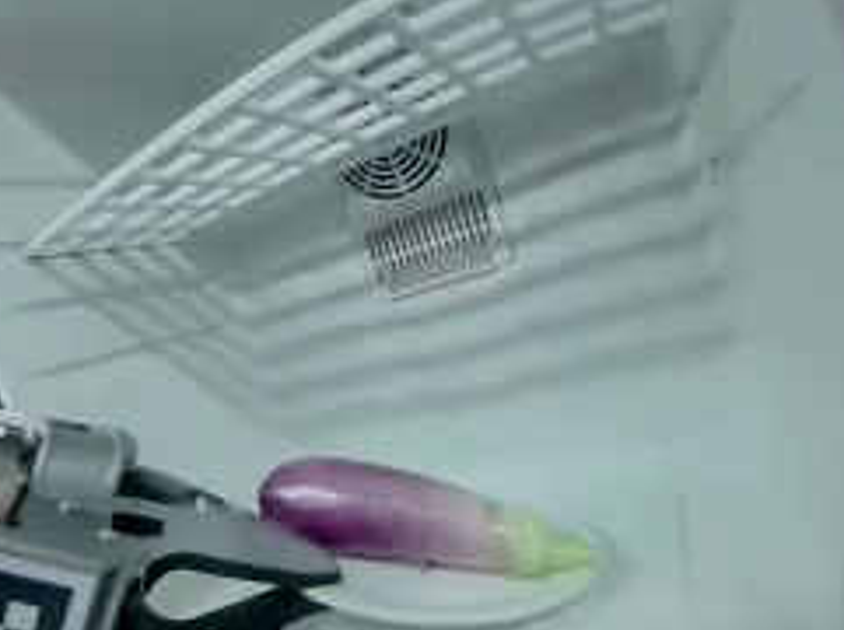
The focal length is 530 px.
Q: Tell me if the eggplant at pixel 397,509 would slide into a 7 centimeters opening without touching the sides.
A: Yes.
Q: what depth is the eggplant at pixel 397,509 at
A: I'd say 24.6 centimeters.
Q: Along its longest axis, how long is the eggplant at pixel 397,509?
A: My estimate is 17.0 centimeters.
